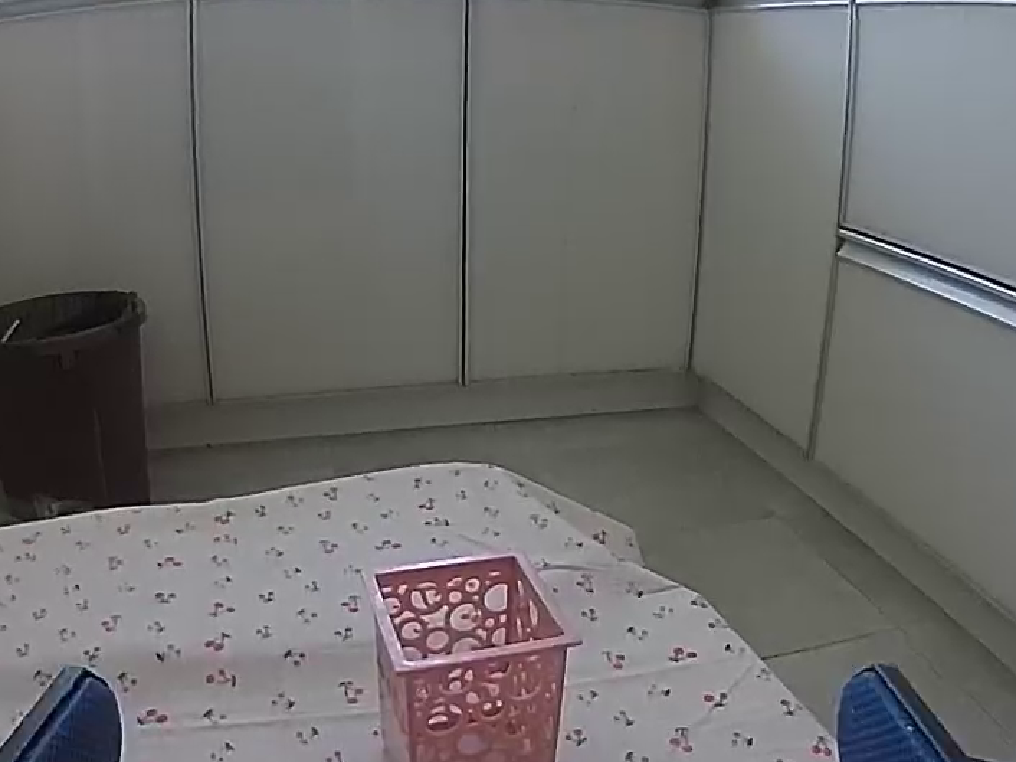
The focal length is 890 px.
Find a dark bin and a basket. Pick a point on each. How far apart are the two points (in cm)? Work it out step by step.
Dark bin: at (55, 365), depth ≈ 98.0 cm
Basket: at (439, 624), depth ≈ 41.4 cm
Difference across the image ≈ 52.1 cm
Depth difference = 98.0 − 41.4 = 56.6 cm
Total distance = √(difference across the image² + depth difference²) = √(52.1² + 56.6²) = 76.9 cm
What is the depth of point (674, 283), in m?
1.45
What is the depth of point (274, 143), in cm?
121.4
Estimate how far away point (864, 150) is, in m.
0.98
